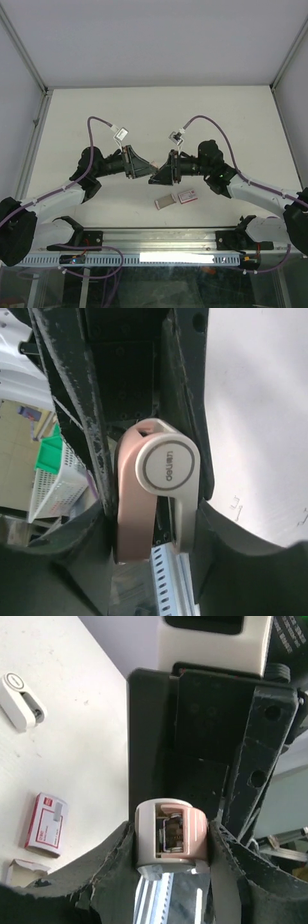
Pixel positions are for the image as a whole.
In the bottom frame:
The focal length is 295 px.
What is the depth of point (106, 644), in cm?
65.3
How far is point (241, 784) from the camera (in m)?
0.150
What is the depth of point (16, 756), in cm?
34.3
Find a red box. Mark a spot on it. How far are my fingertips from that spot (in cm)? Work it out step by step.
Where the fingertips would meet: pixel (174, 827), depth: about 14.9 cm
Red box: pixel (45, 824), depth: about 32.3 cm
Ahead = object depth - fingertip depth = 32.3 - 14.9 = 17.4 cm
Right of the fingertips: about -14.3 cm
Down from the fingertips: about 1.7 cm
Straight-line distance = sqrt(ahead^2 + right^2 + down^2) = sqrt(17.4^2 + (-14.3)^2 + 1.7^2) = 22.6 cm
